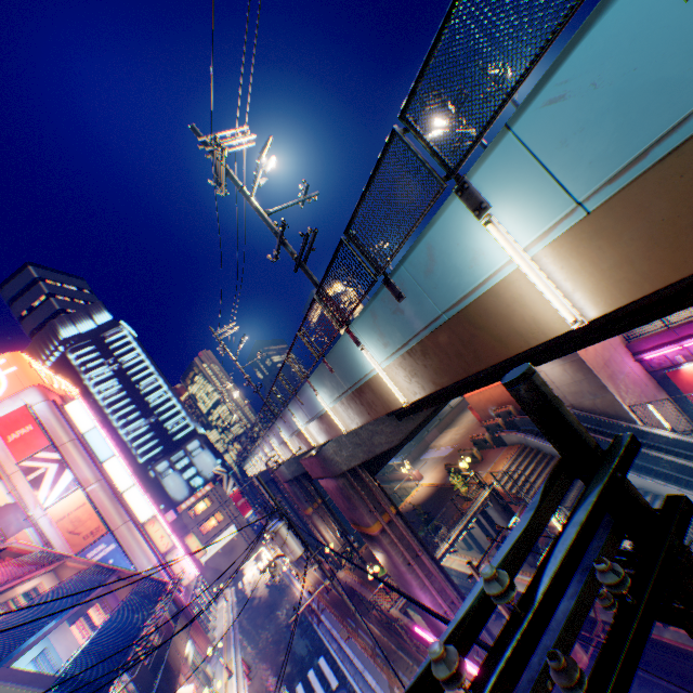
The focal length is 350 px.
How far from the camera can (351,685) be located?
630 inches

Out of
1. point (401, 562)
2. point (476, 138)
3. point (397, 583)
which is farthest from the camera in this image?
point (397, 583)

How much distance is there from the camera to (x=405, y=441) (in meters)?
18.6

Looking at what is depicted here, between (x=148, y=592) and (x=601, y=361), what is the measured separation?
3409cm

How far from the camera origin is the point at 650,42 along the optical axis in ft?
9.65

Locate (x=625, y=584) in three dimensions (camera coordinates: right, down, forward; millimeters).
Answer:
(1275, 1087, 1585)

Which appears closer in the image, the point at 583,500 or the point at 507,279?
the point at 583,500

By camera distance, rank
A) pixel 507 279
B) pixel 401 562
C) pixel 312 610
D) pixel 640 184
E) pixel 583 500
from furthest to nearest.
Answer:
pixel 312 610 → pixel 401 562 → pixel 507 279 → pixel 640 184 → pixel 583 500

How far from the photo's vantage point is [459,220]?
513 centimetres

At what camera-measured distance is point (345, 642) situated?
1864 centimetres

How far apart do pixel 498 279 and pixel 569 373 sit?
74.7 feet

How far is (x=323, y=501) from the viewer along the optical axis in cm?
2939

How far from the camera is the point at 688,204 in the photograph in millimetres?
3303

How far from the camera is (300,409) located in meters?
16.6

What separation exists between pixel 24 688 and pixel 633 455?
61.0 ft

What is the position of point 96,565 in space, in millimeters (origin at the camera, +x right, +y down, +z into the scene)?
(-18312, 16087, 25422)

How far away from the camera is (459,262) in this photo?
5520 millimetres

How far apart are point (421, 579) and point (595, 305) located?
15686 millimetres

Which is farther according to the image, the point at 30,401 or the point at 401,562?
the point at 30,401

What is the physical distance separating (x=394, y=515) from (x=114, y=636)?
47.7ft

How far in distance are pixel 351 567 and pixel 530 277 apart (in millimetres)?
26390

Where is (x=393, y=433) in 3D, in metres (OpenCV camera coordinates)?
(2.31, 4.27, 16.98)
